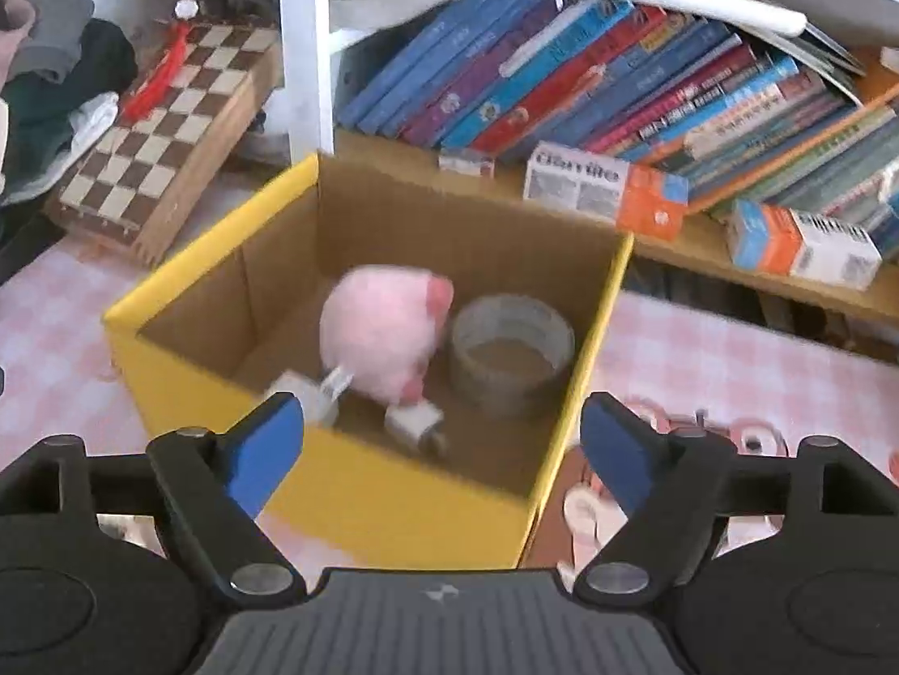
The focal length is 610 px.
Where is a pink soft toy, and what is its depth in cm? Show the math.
Pixel: (384, 318)
Edges: (360, 393), (401, 267)
Size in pixels = √((401 - 360)² + (393 - 267)²) = 133 px
Actual size ≈ 7.8 cm
Depth = focal length · actual size / size in pixels = 610 · 7.8 / 133 = 35.8 cm
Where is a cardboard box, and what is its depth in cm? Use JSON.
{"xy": [226, 314], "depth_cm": 38.4}
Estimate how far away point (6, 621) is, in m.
0.039
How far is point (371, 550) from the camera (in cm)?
29.0
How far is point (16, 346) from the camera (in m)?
0.407
